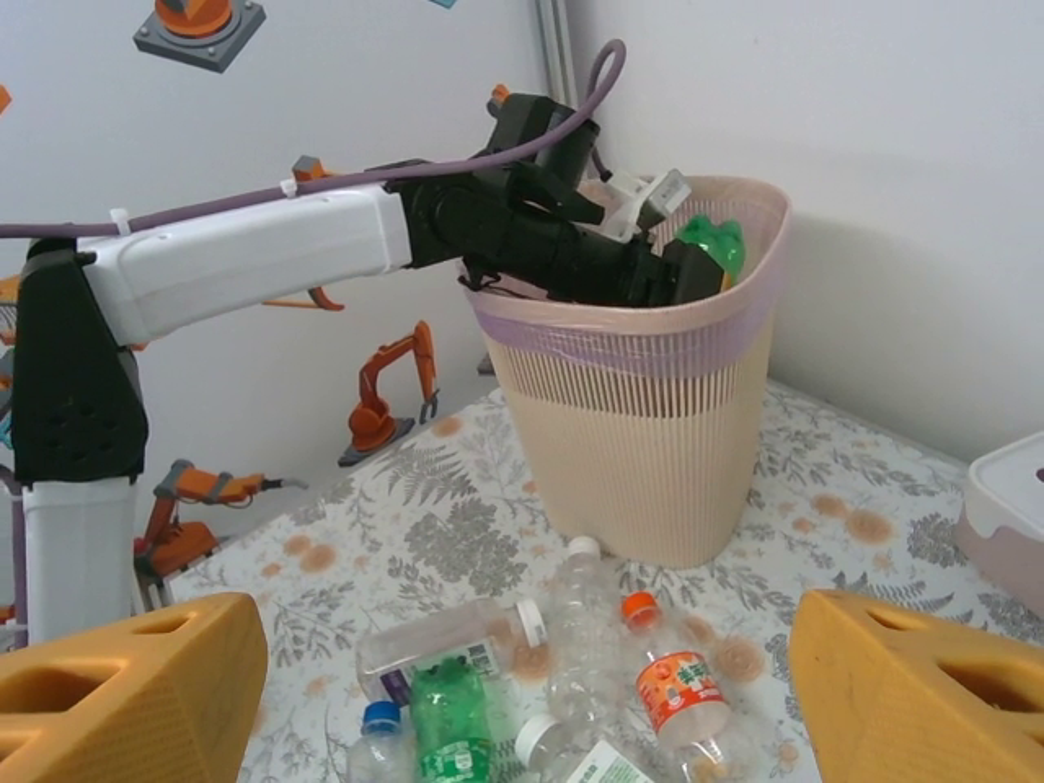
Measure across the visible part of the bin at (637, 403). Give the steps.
True span ≈ 24.0 cm
Edges: (486, 341), (766, 381)
Span in the image = √((766 − 486)² + (381 − 341)²) = 283 px
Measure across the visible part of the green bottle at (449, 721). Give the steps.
True span ≈ 5.3 cm
Edges: (415, 727), (484, 717)
Span in the image = √((484 − 415)² + (727 − 717)²) = 70 px
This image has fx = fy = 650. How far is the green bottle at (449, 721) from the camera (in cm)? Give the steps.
Distance from the camera = focal length × true span / span in the image = 650 × 5.3 / 70 = 49.2 cm
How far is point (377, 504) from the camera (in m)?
0.77
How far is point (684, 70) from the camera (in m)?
0.76
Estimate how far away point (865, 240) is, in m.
0.67
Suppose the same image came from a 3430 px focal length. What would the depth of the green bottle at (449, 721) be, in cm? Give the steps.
Distance from the camera = focal length × true span / span in the image = 3430 × 5.3 / 70 = 259.7 cm
